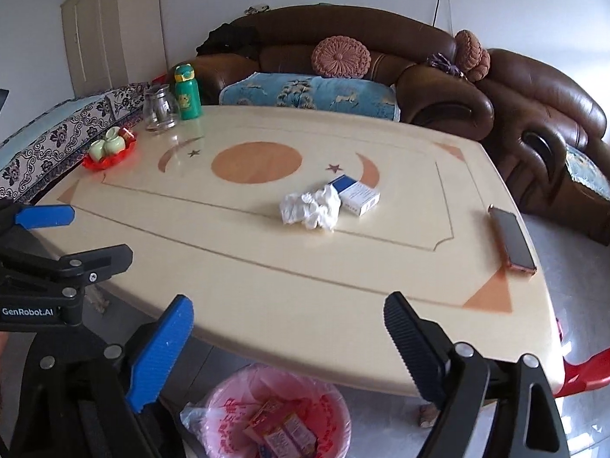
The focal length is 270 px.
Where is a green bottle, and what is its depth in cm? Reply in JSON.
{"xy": [186, 91], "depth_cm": 77.0}
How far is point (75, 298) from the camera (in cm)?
8.0
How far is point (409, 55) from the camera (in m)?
1.290
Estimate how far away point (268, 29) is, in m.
1.507
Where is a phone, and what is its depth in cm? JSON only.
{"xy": [512, 231], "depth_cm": 37.7}
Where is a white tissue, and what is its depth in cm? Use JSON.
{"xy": [318, 208], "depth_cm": 40.3}
